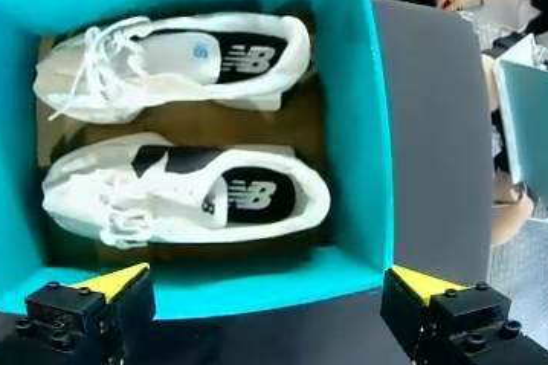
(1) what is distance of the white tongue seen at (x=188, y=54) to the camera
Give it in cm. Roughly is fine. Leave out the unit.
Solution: 28
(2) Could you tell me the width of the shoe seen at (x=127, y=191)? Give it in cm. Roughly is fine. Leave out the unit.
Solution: 8
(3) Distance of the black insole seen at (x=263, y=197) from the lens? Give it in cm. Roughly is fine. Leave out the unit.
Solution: 32
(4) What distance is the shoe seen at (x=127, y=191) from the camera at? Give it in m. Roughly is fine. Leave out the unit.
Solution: 0.26
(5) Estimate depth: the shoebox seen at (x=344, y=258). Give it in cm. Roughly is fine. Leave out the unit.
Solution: 32
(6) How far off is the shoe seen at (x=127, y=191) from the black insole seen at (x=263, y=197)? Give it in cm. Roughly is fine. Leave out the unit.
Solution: 13
